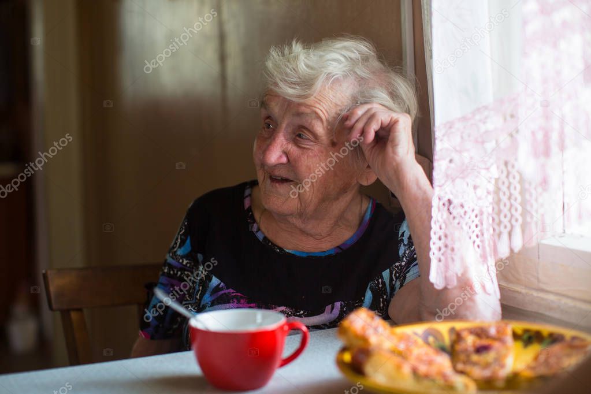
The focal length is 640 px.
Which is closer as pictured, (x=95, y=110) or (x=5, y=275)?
(x=95, y=110)

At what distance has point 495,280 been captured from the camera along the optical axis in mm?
1079

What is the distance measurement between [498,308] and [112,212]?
2087 mm

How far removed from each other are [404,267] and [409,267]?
19mm

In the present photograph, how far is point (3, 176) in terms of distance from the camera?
3.48 m

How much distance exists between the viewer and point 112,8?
2.72 m

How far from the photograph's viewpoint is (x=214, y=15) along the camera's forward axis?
2.23m

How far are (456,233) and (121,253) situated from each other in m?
2.00

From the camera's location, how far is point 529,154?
0.90 metres

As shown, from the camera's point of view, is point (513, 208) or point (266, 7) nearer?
point (513, 208)

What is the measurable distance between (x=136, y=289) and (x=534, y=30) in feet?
3.69

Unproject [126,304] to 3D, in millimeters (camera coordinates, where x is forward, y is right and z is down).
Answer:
(1583, -418, 266)

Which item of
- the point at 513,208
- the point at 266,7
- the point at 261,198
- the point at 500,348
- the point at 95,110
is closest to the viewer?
the point at 500,348

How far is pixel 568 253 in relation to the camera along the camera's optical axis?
3.00ft

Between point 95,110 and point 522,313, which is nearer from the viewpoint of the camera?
point 522,313

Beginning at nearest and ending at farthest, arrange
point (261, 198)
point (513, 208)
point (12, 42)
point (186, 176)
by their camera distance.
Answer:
point (513, 208) < point (261, 198) < point (186, 176) < point (12, 42)

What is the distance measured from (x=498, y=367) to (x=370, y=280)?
0.61 meters

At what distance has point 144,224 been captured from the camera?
261 centimetres

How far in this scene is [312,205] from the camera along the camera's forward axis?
4.56ft

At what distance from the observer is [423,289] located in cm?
118

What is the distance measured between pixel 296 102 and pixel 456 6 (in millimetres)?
445

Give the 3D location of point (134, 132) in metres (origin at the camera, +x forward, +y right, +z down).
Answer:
(2.62, -0.66, -0.26)

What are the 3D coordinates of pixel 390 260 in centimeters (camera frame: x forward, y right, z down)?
(137, 20, 14)
